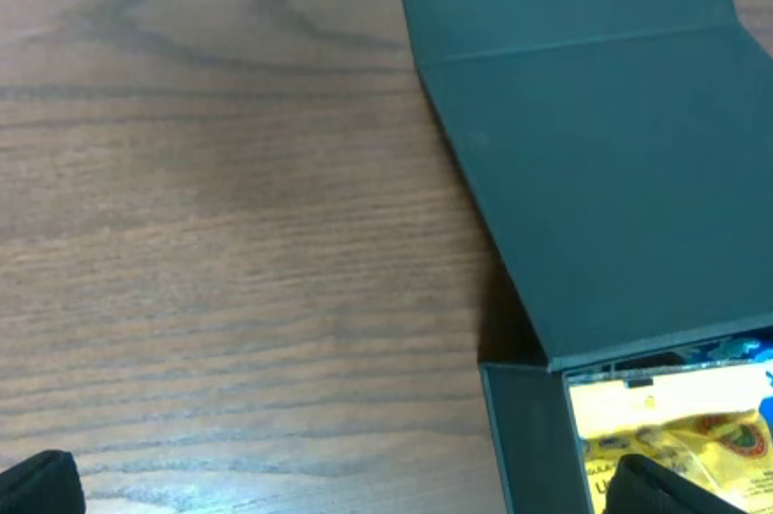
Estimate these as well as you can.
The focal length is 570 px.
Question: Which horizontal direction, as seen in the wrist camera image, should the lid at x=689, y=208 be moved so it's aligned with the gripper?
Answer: Left

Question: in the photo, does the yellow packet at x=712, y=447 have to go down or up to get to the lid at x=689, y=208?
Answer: Up

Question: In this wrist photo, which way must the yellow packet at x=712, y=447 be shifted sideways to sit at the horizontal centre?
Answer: Left

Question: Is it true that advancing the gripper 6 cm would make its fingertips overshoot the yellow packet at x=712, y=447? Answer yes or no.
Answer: No

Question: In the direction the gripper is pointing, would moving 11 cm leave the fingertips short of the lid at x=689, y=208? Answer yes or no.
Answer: Yes

